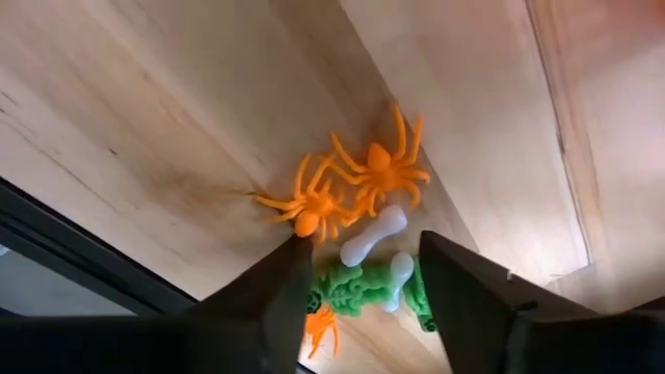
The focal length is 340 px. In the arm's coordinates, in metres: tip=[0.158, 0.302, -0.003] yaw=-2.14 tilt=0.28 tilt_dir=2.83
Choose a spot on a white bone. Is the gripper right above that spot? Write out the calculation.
White bone: pixel (389, 223)
Where the gripper would land: (371, 244)
Error right in the image ≈ 0.005 m
Error up in the image ≈ 0.009 m
Image right, in the arm's axes = (cos(yaw), sin(yaw)) = (cos(-2.14), sin(-2.14)) = (-0.539, -0.842)
Image up, in the arm's axes = (-sin(yaw), cos(yaw)) = (0.842, -0.539)
Move = error right · image right + error up · image up = 0.005 · (-0.539, -0.842) + 0.009 · (0.842, -0.539) = (0.005, -0.009) m
Target = tip + move = (0.158, 0.302) + (0.005, -0.009) = (0.163, 0.293) m
Distance to move = √(0.005² + (-0.009)²) = 0.010 m
Lined up (within 0.02 m)? 0.010 < 0.02, so yes
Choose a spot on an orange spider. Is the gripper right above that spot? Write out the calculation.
Orange spider: pixel (387, 175)
Where the gripper would land: (371, 244)
Error right in the image ≈ 0.003 m
Error up in the image ≈ 0.025 m
Image right, in the arm's axes = (cos(yaw), sin(yaw)) = (cos(-2.14), sin(-2.14)) = (-0.539, -0.842)
Image up, in the arm's axes = (-sin(yaw), cos(yaw)) = (0.842, -0.539)
Move = error right · image right + error up · image up = 0.003 · (-0.539, -0.842) + 0.025 · (0.842, -0.539) = (0.019, -0.016) m
Target = tip + move = (0.158, 0.302) + (0.019, -0.016) = (0.177, 0.286) m
Distance to move = √(0.019² + (-0.016)²) = 0.025 m
Lined up (within 0.02 m)? 0.025 ≥ 0.02, so no
